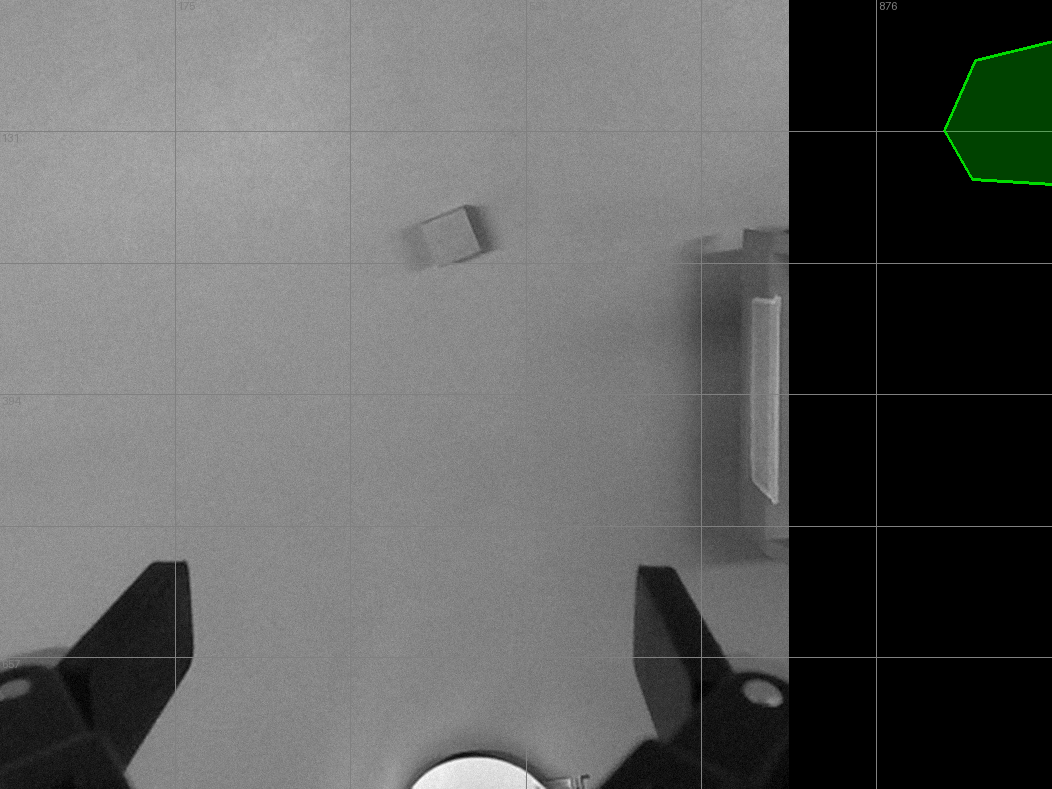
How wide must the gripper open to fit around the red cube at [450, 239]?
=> About 1.5 inches.
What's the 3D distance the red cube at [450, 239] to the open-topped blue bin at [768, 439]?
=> About 10.9 inches.
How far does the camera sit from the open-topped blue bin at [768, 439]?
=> About 21.8 inches.
